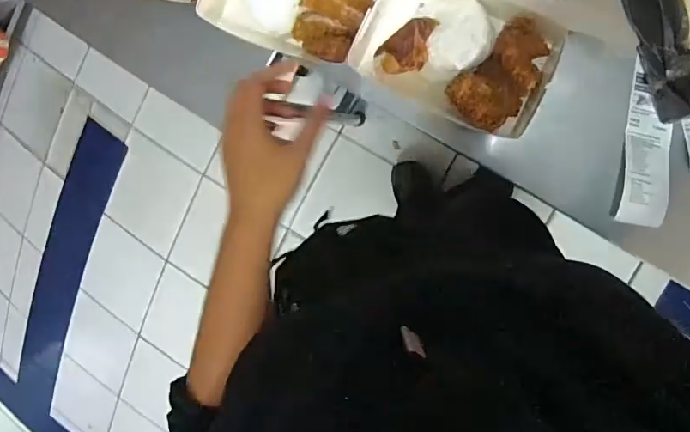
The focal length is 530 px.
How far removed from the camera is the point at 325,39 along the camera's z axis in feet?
1.679

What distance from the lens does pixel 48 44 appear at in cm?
153.1

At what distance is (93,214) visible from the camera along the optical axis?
1.601 meters

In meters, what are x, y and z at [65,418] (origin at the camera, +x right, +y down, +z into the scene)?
(-1.149, 0.801, 1.799)

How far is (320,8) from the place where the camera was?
0.489 metres

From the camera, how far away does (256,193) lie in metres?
0.409

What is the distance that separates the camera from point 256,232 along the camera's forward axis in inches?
16.26

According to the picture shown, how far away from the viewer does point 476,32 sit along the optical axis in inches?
18.34

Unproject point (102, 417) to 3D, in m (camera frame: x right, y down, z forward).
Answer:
(-0.930, 0.741, 1.728)

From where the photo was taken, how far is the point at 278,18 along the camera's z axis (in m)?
0.515

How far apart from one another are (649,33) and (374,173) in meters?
0.976

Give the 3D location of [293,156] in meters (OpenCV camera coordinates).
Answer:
(-0.042, -0.047, 0.425)

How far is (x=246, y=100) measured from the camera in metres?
0.413

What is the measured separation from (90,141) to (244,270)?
4.585 ft
